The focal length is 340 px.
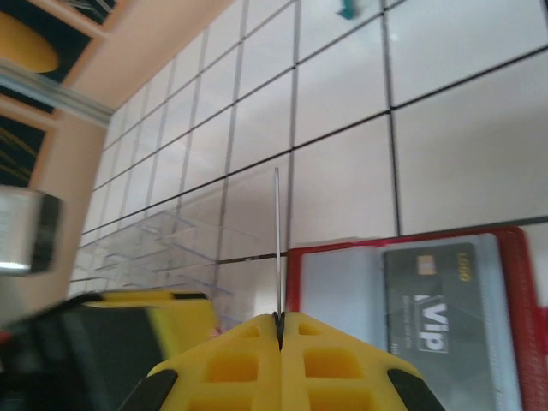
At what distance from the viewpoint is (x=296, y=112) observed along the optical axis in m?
0.332

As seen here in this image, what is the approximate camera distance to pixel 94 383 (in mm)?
146

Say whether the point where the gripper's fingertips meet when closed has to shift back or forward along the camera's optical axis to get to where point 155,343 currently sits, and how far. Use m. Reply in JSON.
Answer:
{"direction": "forward", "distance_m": 0.062}

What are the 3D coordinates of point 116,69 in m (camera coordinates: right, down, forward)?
(-0.336, -0.299, 0.719)

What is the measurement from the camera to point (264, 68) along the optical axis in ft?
1.297

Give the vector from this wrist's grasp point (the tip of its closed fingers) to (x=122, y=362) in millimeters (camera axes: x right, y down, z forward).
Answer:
(-70, 34, 57)

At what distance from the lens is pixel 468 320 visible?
6.85 inches

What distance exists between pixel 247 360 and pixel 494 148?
0.196m

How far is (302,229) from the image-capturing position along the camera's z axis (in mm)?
285

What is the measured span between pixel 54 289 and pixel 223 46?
61.6cm

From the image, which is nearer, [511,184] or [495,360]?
[495,360]

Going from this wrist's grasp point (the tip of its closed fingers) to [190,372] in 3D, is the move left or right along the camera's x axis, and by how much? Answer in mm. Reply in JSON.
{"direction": "left", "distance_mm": 18}

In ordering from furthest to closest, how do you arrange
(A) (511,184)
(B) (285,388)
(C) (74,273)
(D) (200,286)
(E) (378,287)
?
(C) (74,273)
(D) (200,286)
(E) (378,287)
(A) (511,184)
(B) (285,388)

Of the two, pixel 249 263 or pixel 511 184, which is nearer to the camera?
pixel 511 184

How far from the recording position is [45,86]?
0.772m

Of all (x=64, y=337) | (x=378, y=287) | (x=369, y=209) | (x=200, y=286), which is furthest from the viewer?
(x=200, y=286)

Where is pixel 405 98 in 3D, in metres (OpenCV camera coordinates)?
(0.098, -0.082, 0.249)

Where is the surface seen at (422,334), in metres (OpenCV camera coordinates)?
(0.083, 0.070, 0.188)

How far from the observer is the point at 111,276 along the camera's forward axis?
547mm

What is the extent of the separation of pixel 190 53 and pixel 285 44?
0.260 m

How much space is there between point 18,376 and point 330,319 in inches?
6.86

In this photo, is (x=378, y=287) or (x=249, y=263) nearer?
(x=378, y=287)

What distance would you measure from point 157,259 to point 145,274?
0.101 ft

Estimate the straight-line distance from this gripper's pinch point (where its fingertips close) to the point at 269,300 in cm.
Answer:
20.2

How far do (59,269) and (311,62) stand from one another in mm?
703

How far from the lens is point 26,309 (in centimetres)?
68.0

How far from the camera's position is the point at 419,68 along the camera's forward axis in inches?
9.71
